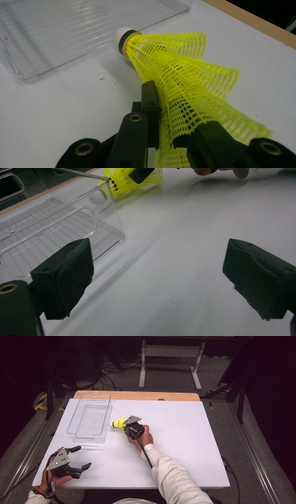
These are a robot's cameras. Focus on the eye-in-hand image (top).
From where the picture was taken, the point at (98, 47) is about 17.6 cm away.
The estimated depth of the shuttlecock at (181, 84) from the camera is 8.6 cm.
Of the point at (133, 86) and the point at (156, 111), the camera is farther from the point at (133, 86).
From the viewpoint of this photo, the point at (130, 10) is 23.3 cm away.
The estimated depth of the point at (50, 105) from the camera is 13.0 cm.
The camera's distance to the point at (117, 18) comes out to 21.6 cm.
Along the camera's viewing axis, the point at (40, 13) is 20.2 cm out.
